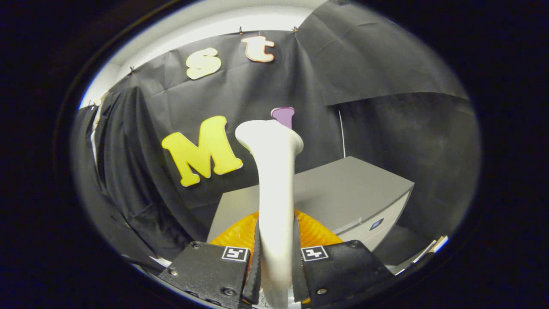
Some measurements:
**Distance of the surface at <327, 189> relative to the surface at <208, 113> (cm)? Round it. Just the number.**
61

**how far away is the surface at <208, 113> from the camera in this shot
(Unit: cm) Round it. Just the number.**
57

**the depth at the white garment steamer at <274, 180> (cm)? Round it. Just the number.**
13

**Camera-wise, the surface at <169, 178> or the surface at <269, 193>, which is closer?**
surface at <269, 193>

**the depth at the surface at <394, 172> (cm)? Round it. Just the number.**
46

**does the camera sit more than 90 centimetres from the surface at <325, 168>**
nope

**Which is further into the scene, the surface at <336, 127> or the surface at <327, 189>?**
surface at <336, 127>

